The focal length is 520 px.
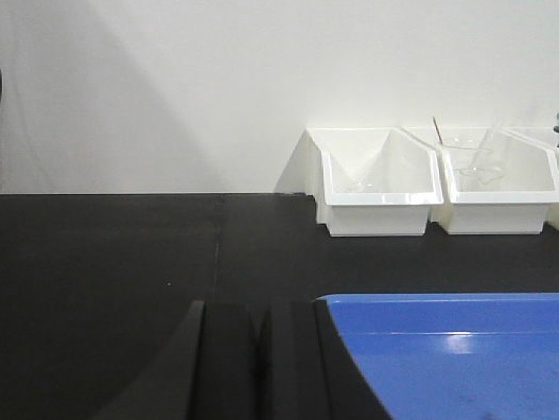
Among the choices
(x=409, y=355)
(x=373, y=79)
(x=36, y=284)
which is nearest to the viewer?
(x=409, y=355)

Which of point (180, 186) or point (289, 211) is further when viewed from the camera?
point (180, 186)

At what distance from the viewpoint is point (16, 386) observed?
40.0 centimetres

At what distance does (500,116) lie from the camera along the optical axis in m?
0.897

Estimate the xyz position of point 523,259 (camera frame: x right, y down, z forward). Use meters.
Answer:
(0.294, 0.059, 0.648)

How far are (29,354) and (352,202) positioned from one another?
1.327 feet

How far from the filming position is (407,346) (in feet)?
1.512

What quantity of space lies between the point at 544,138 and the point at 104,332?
727 mm

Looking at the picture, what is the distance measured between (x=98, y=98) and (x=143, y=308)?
0.419 m

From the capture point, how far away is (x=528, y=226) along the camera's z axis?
730 millimetres

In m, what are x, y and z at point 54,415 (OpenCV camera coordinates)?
(-0.161, 0.147, 0.373)

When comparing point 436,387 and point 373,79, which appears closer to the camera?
point 436,387

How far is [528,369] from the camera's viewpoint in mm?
439

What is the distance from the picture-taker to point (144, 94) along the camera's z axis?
80.9cm

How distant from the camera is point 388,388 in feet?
1.342

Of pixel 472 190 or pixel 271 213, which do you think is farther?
pixel 472 190

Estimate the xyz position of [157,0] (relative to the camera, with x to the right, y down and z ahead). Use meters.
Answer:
(-0.181, -0.310, 0.770)

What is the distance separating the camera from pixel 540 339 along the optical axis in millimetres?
478

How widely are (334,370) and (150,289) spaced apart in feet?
1.605

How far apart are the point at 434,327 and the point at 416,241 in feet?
0.761

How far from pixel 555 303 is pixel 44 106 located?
0.726 m

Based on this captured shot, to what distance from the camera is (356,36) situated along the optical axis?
2.691 feet

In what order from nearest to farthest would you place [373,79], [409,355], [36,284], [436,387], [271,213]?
[436,387]
[409,355]
[36,284]
[271,213]
[373,79]
